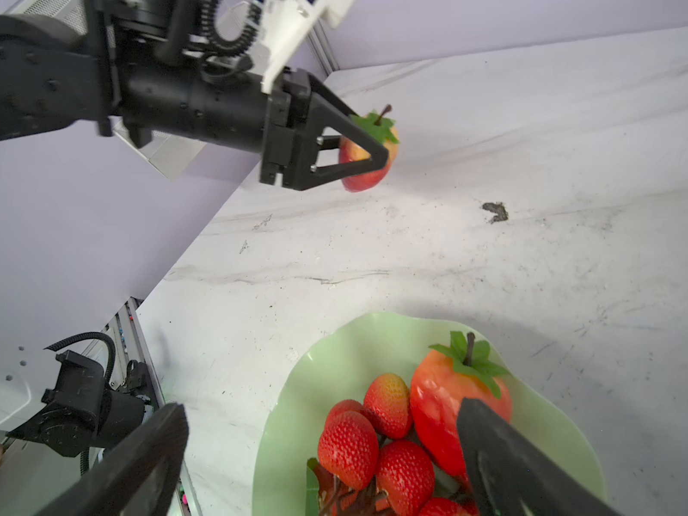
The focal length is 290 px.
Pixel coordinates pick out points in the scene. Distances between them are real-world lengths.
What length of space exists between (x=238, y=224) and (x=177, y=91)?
0.39m

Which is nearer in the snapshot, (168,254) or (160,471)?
(160,471)

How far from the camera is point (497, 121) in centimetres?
39.4

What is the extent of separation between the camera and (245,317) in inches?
16.58

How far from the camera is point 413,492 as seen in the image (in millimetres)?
182

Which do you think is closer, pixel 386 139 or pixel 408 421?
pixel 408 421

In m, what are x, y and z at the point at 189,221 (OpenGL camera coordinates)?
(-0.361, 0.081, -0.643)

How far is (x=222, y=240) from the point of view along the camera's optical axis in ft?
1.83

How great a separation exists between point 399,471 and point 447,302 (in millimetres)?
158

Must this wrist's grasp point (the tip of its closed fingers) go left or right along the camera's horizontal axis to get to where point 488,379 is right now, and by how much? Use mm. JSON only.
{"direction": "right", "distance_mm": 92}

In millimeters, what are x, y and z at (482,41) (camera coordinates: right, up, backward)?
(232, 344, -504)

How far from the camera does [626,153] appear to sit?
30.2 centimetres

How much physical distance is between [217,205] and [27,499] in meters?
0.58

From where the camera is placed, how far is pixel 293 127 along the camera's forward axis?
0.675 ft

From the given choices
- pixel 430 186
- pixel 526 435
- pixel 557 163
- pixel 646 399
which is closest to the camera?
pixel 526 435

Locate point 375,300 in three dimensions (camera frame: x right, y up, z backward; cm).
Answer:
(3.4, -4.6, -34.1)

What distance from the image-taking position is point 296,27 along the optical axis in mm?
181

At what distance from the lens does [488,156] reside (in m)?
0.37

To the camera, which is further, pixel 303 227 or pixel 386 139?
pixel 303 227

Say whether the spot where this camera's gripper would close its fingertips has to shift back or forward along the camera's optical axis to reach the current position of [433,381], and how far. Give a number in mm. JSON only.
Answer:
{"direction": "forward", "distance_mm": 94}

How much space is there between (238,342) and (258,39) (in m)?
0.34

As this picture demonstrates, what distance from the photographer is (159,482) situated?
0.260 ft

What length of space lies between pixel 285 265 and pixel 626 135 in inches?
16.23

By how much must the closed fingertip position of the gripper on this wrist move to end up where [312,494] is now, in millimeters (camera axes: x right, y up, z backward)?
(-11, -95, -94)

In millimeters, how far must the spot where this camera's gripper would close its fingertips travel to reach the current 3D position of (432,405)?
116

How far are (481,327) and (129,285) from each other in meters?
0.69

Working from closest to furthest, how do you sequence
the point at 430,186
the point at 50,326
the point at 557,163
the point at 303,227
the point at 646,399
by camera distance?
the point at 646,399
the point at 557,163
the point at 430,186
the point at 303,227
the point at 50,326
